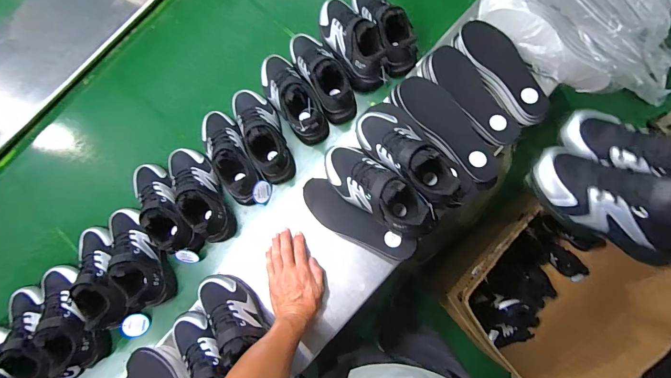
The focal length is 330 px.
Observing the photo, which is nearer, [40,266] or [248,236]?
[40,266]

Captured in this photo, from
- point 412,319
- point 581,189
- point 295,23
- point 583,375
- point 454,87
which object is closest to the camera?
point 581,189

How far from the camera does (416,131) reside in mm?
592

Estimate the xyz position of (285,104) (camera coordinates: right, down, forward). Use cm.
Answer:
(-9.7, -16.3, 62.4)

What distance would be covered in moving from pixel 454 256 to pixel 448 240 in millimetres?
73

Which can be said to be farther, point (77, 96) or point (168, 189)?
point (77, 96)

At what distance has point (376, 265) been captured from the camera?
61.9 centimetres

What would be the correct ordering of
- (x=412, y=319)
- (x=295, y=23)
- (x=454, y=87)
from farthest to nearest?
(x=412, y=319) → (x=295, y=23) → (x=454, y=87)

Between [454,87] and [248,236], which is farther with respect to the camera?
[248,236]

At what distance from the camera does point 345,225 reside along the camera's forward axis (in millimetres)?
594

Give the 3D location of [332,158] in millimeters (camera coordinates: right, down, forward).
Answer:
(-5, -53, 561)

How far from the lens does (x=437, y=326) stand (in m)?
1.19

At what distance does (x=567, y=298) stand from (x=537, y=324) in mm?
140

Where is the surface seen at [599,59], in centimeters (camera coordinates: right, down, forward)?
(46.4, -22.7, 58.2)

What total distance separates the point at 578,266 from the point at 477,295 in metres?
0.39

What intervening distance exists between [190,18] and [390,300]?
1.05m

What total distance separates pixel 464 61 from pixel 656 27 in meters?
0.29

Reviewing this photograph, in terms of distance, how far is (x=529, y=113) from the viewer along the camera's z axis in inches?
23.66

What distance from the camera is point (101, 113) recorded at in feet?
2.39

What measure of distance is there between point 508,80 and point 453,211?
64.6cm

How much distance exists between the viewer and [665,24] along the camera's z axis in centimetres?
55.0

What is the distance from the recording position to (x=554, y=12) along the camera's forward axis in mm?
581

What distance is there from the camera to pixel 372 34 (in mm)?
629
